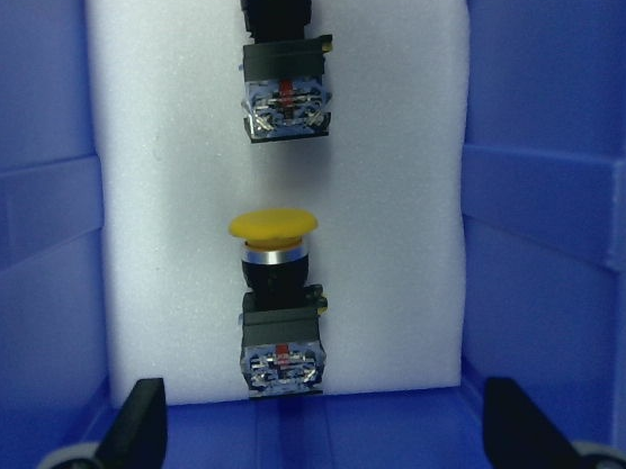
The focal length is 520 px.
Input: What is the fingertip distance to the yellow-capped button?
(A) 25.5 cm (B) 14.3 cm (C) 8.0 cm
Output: (C)
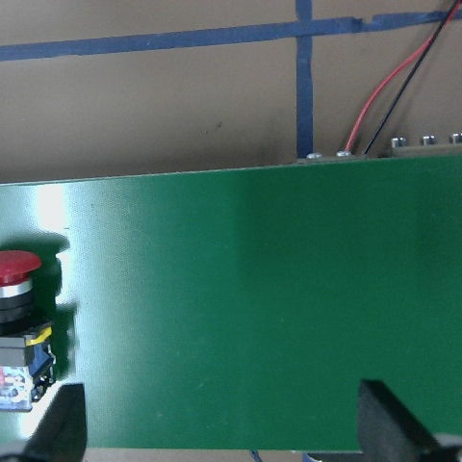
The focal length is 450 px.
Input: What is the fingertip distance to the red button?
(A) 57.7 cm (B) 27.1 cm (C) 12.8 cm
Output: (C)
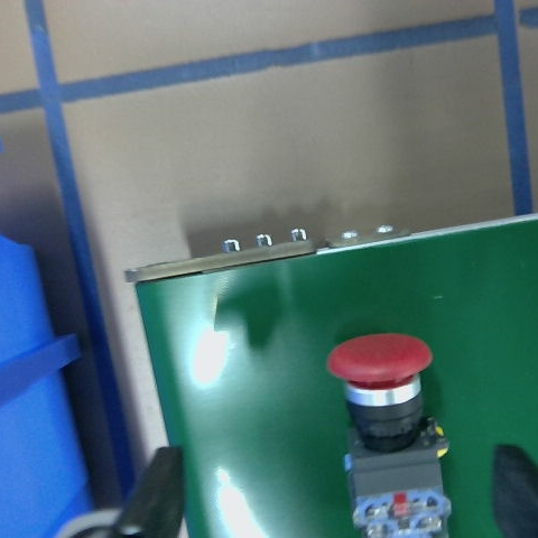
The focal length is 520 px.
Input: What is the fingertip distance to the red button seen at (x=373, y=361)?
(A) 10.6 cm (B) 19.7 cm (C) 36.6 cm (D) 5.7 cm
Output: (D)
